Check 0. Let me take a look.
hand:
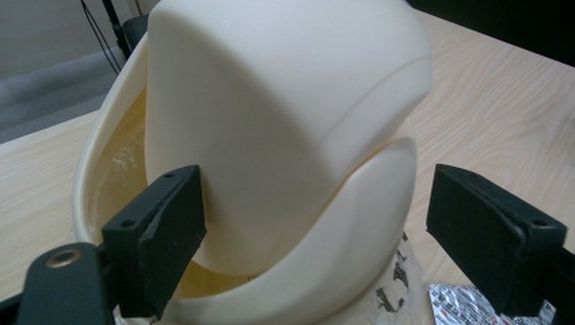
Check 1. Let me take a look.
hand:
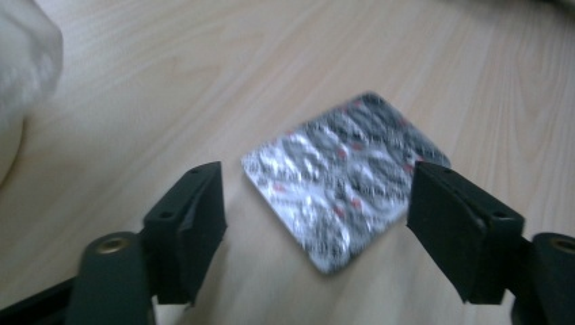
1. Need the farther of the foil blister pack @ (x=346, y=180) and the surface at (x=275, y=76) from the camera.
The surface at (x=275, y=76) is further away.
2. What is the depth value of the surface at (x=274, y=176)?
12.0 cm or so.
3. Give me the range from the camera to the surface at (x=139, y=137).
I'd say 12.8 cm.
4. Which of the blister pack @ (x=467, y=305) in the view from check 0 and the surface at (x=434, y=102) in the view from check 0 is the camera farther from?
It's the surface at (x=434, y=102) in the view from check 0.
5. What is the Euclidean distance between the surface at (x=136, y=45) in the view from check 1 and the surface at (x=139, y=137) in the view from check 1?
Close to 6.4 cm.
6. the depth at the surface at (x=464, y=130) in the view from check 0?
It's 34.5 cm away.
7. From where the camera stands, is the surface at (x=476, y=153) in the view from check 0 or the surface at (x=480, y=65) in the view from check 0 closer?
Pretty sure it's the surface at (x=476, y=153) in the view from check 0.
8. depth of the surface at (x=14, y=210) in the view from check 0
That's 26.2 cm.
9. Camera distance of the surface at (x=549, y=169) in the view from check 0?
Somewhere near 30.7 cm.
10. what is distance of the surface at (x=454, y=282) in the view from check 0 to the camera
Roughly 22.7 cm from the viewpoint.
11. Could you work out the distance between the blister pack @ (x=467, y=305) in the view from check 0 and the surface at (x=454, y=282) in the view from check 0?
roughly 2.1 cm
